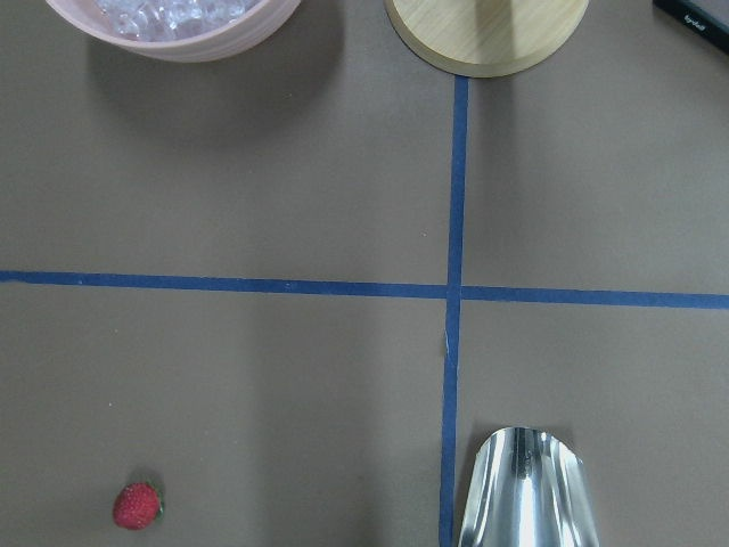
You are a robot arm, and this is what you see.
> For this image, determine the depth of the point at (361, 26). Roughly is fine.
40 centimeters
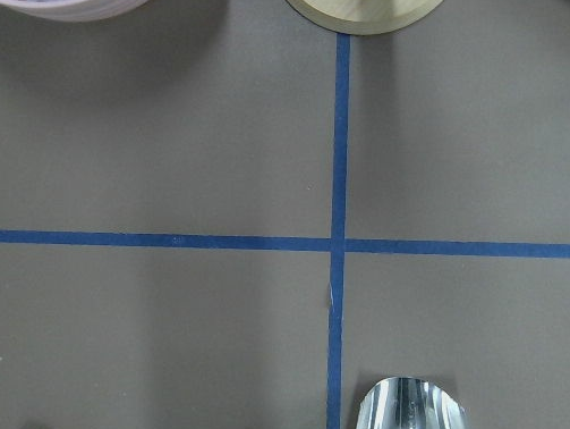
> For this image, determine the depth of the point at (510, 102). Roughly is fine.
39 centimeters
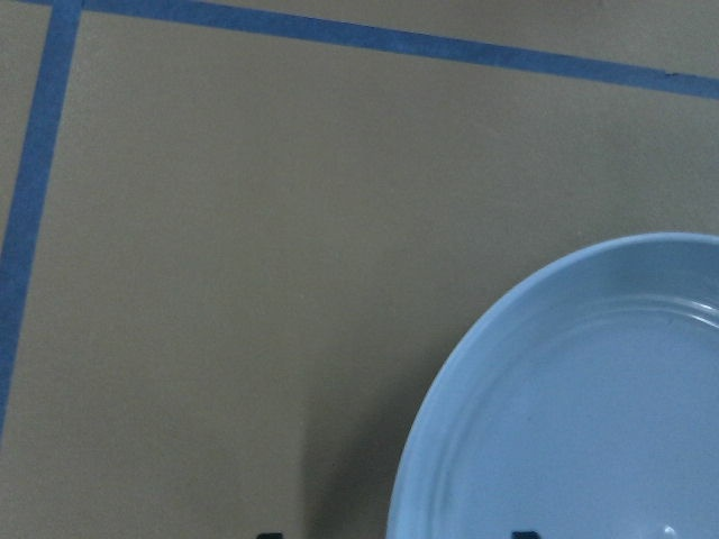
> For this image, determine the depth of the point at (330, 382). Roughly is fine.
18 centimeters
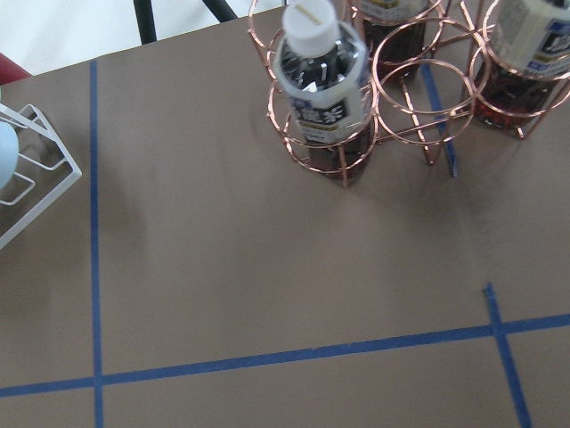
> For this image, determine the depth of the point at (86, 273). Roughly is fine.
47 centimeters
